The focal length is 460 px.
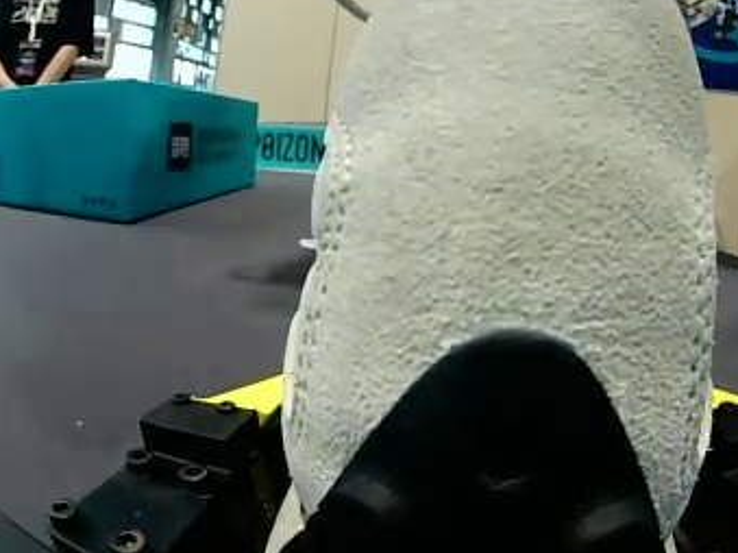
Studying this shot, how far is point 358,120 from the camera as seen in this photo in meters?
0.061

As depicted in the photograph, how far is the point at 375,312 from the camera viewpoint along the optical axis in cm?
5.6

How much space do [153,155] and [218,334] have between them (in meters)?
0.314

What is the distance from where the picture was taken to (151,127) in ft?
1.406

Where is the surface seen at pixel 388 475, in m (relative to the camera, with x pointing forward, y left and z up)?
(0.050, -0.001, -0.023)

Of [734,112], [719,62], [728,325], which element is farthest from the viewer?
[734,112]

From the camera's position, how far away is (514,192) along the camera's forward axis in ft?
0.168

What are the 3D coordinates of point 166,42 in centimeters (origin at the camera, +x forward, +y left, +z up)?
(617.4, 345.2, 344.2)

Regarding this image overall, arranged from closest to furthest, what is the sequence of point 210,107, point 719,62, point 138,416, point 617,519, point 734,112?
point 617,519 → point 138,416 → point 210,107 → point 719,62 → point 734,112

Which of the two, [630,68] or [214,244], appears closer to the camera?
[630,68]

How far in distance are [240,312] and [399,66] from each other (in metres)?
0.209

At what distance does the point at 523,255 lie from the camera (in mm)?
51

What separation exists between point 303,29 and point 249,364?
2.582 metres

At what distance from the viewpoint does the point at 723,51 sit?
1.255m

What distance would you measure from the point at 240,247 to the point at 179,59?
753.5cm

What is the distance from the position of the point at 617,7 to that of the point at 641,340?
46mm

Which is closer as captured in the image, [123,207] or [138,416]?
[138,416]

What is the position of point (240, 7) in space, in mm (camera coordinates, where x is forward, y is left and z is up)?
(2406, 879, 1566)

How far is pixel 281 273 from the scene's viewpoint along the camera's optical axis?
1.040 feet

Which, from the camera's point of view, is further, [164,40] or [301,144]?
[164,40]

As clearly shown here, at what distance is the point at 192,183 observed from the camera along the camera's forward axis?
1.777 ft

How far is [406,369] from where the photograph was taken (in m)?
0.054
